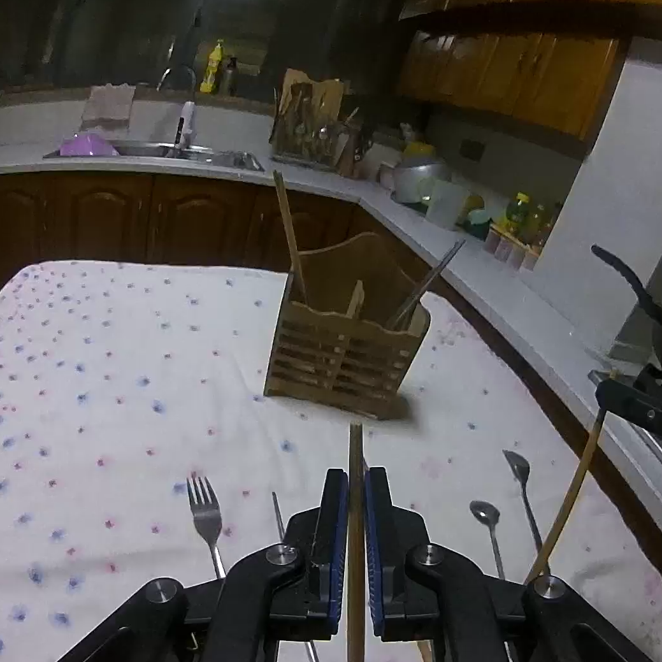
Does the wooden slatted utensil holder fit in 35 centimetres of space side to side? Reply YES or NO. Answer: YES
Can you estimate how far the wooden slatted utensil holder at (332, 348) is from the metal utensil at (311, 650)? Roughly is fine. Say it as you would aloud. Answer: twenty-eight centimetres
